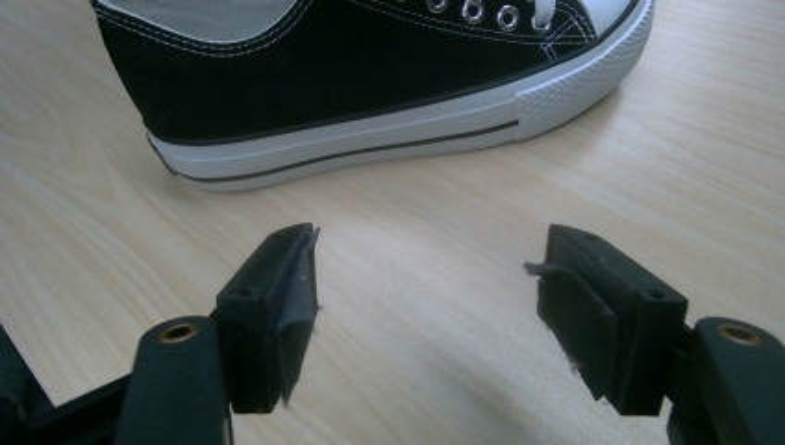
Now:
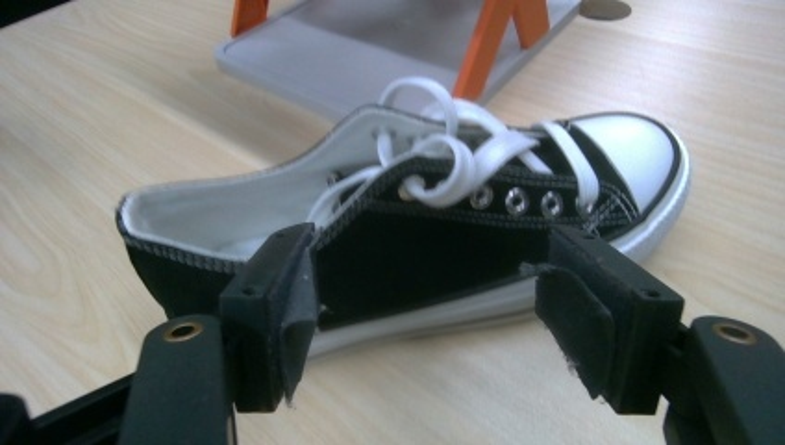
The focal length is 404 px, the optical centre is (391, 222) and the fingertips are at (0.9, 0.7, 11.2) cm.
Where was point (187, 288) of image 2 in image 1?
[158, 71]
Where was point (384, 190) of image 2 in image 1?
out of view
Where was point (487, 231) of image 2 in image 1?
[444, 37]
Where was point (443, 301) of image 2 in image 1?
[402, 109]
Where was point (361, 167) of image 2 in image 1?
out of view
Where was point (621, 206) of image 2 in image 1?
[578, 28]
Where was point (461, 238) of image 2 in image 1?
[418, 41]
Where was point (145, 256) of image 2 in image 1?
[116, 32]
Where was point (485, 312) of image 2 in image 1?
[446, 129]
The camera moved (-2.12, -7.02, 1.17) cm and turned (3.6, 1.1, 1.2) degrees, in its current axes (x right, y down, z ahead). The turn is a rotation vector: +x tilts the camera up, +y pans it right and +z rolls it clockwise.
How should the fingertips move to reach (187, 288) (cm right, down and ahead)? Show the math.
In image 1: (158, 71)
Lens distortion: small
Corrected for the turn = (158, 71) rotated by (-3.6, -1.1, -1.2) degrees = (150, 103)
Parallax in y = 103 - 288 = -185 px
Pixels from centre = 103 - 222 = -119 px
Depth = (focal length · move down - pixels from centre · move ahead) / parallax = (404 · (-7.02) - (-119) · 1.17) / (-185) = (-2836.08 - (-139.23)) / (-185) = -2696.85 / (-185) = 14.6 cm
Right of the camera = (x - centre x) · depth / focal length = (187 - 391) · 14.6 / 404 = -7.4 cm
Down from the camera = (y - centre y) · depth / focal length = (288 - 222) · 14.6 / 404 = 2.4 cm
Offset = (right, down, depth) - fingertips = (-7.4, 2.4, 14.6) - (0.9, 0.7, 11.2) = (-8.3, 1.7, 3.4) cm
Is that point where the fingertips would close? no
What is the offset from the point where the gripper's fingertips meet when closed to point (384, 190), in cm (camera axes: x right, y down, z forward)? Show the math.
In image 1: out of view, so can't triangulate
Estimated depth ≈ 14.5 cm
Right of the camera = (x - centre x) · depth / focal length = (384 - 391) · 14.5 / 404 = -0.3 cm
Down from the camera = (y - centre y) · depth / focal length = (190 - 222) · 14.5 / 404 = -1.1 cm
Offset = (right, down, depth) - fingertips = (-0.3, -1.1, 14.5) - (0.9, 0.7, 11.2) = (-1.2, -1.8, 3.3) cm
Is that point where the fingertips would close? no
